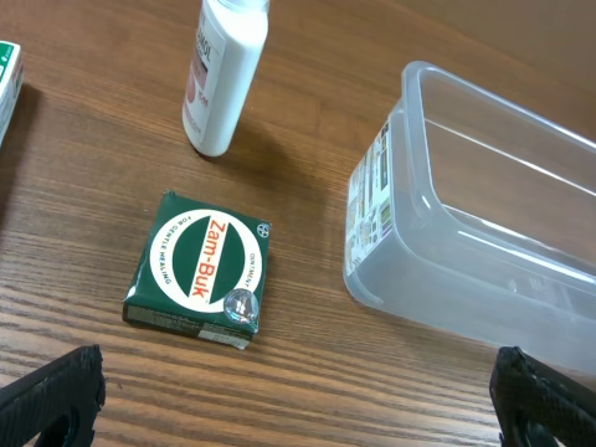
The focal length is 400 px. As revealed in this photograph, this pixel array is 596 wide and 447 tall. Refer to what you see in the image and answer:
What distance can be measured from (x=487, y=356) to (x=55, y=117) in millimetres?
314

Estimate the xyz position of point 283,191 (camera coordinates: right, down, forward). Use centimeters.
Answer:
(-1.0, -2.2, 27.9)

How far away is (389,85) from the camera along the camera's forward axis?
1.368ft

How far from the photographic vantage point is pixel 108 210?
0.223 m

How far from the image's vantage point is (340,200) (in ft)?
0.971

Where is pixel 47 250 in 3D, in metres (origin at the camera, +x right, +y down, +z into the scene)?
(-0.124, 0.013, 0.199)

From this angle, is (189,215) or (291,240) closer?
(189,215)

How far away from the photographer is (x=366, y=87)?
397 millimetres

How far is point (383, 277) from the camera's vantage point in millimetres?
220

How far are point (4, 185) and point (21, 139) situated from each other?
0.034 metres

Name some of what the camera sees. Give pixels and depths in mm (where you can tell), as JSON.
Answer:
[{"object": "green Zam-Buk box", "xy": [203, 270], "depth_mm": 195}, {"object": "small clear bottle", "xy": [222, 75]}]

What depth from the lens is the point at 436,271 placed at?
20.0 centimetres

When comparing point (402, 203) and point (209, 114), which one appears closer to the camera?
point (402, 203)

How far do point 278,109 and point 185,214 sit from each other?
0.505 feet

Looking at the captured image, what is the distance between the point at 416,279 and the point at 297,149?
14.4 cm

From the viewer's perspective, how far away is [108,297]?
0.647ft

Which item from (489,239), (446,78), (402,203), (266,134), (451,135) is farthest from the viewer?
(266,134)

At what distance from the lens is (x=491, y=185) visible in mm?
300
